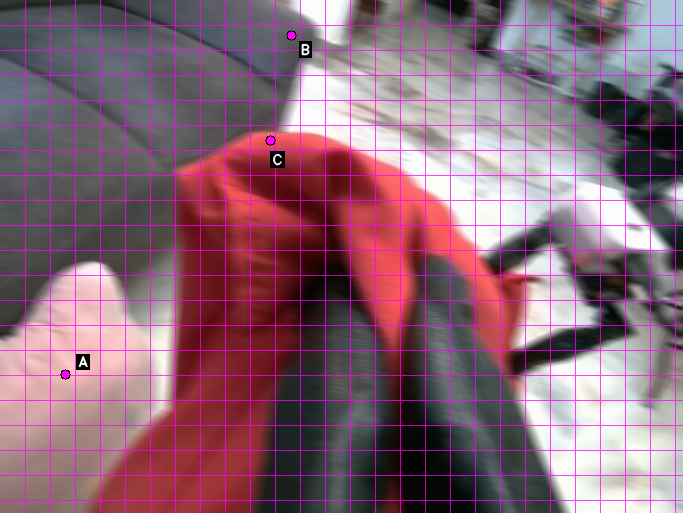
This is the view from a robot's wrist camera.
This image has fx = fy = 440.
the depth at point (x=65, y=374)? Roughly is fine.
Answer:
584 mm
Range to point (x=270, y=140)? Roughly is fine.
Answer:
76 mm
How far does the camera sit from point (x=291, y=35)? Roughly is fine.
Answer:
1132 mm
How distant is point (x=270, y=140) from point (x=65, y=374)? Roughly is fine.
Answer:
653 mm
